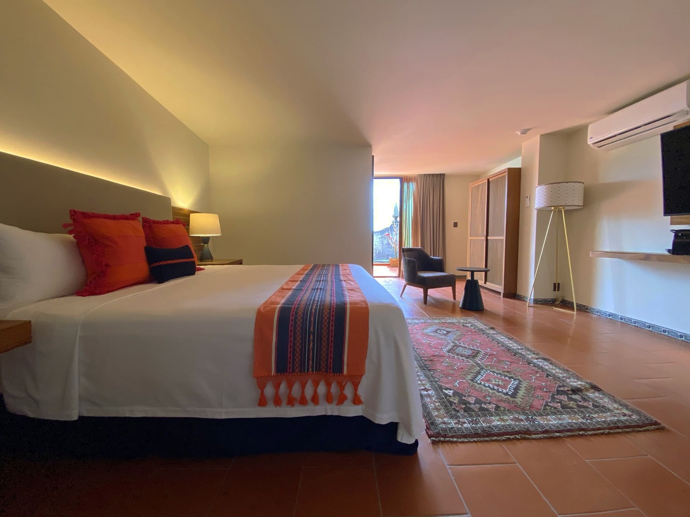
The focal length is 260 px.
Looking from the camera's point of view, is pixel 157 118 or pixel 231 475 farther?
pixel 157 118

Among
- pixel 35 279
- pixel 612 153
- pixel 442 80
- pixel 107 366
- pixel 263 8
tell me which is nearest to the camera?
pixel 107 366

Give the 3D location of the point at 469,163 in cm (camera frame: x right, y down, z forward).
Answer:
(256, -194, 543)

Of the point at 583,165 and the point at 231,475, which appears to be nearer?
the point at 231,475

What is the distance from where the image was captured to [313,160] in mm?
4293

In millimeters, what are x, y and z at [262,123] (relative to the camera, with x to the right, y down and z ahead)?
(-1079, -1759, 3451)

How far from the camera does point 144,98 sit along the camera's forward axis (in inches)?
104

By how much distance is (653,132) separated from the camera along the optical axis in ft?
9.03

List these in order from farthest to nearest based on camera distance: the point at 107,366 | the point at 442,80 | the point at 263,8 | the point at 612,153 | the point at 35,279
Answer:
the point at 612,153 → the point at 442,80 → the point at 263,8 → the point at 35,279 → the point at 107,366

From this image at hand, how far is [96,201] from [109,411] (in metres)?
1.61

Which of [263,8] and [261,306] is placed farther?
[263,8]

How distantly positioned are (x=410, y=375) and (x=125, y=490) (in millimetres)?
1236

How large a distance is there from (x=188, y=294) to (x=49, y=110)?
163 cm

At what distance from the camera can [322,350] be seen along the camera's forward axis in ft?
3.63

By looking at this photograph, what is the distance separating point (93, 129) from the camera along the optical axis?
2053 millimetres

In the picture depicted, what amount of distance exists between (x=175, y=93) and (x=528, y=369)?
13.4 ft

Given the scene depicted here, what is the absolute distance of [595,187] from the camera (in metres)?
3.52

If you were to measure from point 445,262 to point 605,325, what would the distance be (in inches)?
141

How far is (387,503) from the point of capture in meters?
1.01

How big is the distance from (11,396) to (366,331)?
1485 mm

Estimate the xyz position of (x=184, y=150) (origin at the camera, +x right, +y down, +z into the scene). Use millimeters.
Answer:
(-2078, -1394, 3430)

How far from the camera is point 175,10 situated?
1.74 meters

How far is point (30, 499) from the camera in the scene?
3.31 ft
